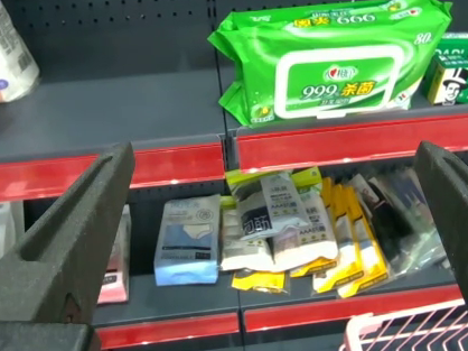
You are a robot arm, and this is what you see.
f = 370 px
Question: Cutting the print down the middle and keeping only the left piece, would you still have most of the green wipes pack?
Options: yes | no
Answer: no

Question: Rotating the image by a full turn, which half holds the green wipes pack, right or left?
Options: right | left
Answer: right

